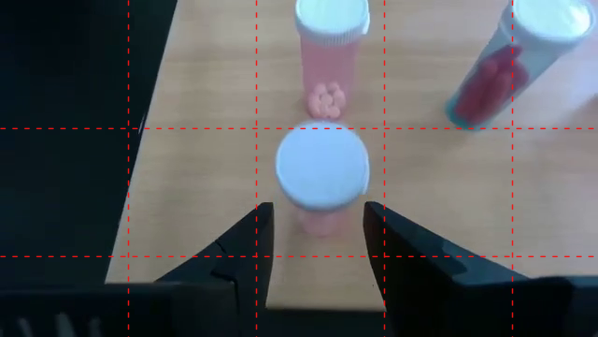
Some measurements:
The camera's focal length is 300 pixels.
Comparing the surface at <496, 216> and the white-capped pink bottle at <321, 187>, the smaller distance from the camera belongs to the white-capped pink bottle at <321, 187>.
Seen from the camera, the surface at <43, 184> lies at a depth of 16.3 cm.
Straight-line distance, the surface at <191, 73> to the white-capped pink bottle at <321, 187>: 13.1 cm.
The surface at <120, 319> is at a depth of 3.4 cm.
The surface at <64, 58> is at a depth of 20.4 cm.
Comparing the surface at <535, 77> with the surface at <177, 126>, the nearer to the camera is the surface at <535, 77>.
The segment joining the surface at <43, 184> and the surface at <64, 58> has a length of 9.5 cm.
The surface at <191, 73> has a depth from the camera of 17.6 cm.
